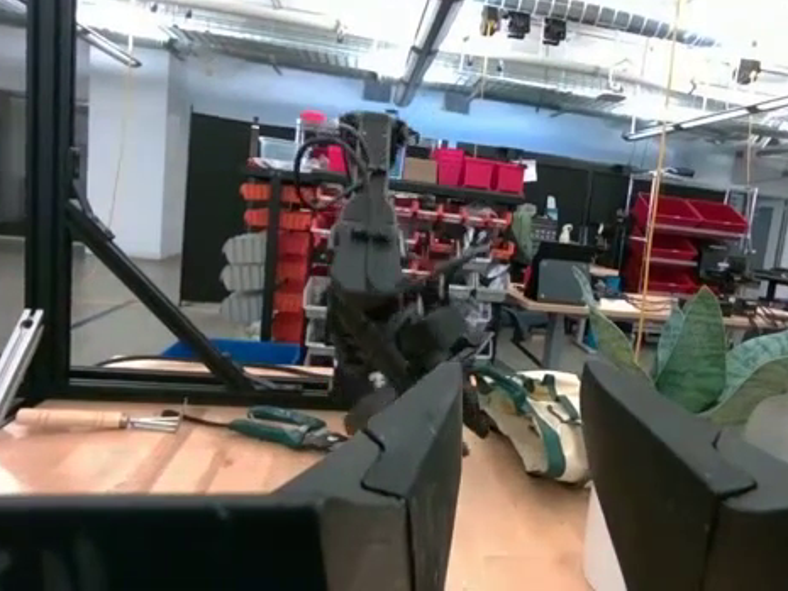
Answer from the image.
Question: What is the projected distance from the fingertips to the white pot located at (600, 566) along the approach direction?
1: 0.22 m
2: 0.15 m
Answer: 1

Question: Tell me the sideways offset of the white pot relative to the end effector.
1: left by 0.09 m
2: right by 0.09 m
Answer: 2

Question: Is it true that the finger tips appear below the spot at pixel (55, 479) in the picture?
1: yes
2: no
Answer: 2

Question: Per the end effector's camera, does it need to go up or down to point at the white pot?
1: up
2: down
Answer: 2

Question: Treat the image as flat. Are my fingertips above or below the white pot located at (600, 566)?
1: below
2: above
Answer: 2

